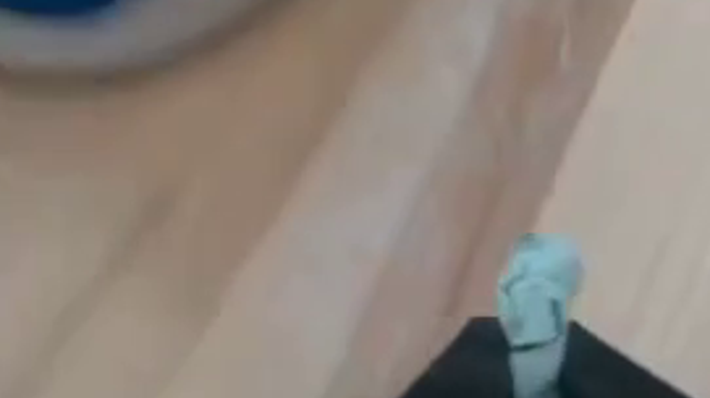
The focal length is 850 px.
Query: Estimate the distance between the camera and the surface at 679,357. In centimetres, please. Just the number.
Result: 12.6
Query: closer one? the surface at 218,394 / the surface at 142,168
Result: surface at 218,394
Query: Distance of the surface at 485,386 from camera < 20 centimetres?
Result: yes
